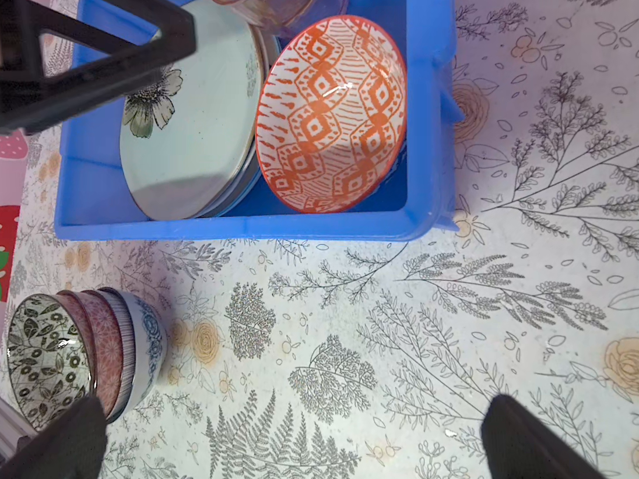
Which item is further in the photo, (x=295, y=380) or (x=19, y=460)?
(x=295, y=380)

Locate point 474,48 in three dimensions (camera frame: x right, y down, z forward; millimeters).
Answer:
(102, -119, 257)

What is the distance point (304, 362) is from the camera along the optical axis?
32.0 centimetres

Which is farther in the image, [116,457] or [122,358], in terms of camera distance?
[116,457]

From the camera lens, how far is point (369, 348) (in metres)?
0.291

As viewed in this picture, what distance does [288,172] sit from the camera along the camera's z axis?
27.8 cm

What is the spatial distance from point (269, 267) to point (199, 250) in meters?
0.094

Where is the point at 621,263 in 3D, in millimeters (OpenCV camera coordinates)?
(156, 10, 217)

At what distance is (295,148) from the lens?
0.948 feet

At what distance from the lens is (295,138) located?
11.39 inches

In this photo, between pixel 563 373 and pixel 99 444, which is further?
pixel 563 373

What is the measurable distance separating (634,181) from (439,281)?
0.374 feet

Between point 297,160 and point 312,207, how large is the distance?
0.054 metres

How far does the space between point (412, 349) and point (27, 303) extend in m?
0.329

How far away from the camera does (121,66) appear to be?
138 millimetres

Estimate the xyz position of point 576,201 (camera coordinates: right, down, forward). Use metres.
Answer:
(0.142, -0.021, 0.228)

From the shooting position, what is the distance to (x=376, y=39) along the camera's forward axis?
0.738 feet

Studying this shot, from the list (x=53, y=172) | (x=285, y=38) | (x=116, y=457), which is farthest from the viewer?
(x=53, y=172)

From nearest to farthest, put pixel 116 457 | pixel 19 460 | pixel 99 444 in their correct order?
pixel 19 460, pixel 99 444, pixel 116 457

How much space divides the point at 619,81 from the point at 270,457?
13.34 inches

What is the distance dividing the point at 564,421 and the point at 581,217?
10.3 centimetres

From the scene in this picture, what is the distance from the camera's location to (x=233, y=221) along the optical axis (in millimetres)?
232

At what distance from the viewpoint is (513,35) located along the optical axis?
245mm
